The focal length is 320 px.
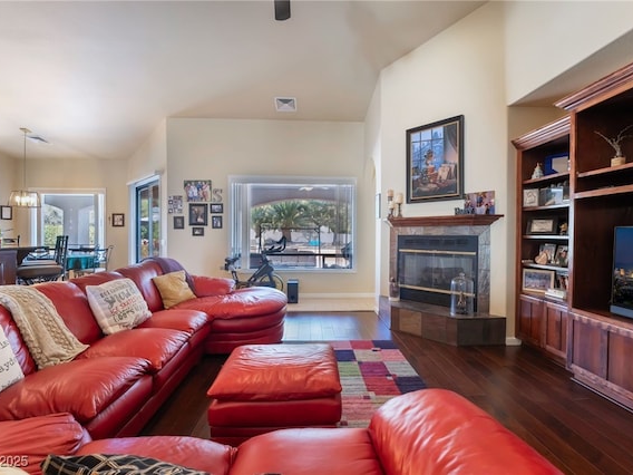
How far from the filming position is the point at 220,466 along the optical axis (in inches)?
43.4

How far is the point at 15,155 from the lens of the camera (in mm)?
7467

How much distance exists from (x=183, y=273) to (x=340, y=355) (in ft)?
6.59

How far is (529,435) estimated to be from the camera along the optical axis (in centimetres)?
198

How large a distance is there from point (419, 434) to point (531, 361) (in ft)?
8.90

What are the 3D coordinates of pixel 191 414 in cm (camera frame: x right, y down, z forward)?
(-87, 122, 225)

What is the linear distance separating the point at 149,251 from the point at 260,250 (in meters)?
2.58

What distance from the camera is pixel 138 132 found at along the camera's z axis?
6242mm

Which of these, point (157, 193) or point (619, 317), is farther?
point (157, 193)

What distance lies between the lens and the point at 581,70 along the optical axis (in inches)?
104

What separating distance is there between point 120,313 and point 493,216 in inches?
147

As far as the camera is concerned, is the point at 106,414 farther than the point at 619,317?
No

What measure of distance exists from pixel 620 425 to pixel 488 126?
290 centimetres

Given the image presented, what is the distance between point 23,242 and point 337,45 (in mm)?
8315

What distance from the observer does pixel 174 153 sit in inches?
227

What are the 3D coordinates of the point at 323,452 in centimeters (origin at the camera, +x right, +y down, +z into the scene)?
(3, 77, 116)

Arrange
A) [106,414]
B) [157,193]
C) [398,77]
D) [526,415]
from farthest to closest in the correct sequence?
[157,193], [398,77], [526,415], [106,414]

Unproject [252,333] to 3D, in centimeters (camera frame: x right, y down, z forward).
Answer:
(-64, 97, 324)

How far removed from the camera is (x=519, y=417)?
2.17 meters

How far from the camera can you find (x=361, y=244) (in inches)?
239

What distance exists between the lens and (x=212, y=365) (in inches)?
120

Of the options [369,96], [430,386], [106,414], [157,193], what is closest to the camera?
[106,414]
